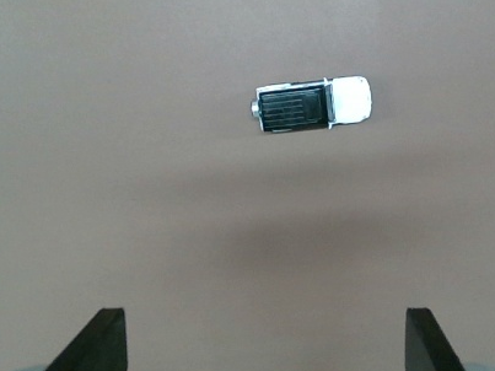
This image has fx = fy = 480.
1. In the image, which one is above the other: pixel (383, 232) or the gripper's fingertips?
Pixel (383, 232).
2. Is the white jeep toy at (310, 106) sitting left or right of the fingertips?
Right!
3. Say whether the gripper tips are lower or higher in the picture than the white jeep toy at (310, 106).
Lower.
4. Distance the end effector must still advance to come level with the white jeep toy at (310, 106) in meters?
Roughly 0.362 m.
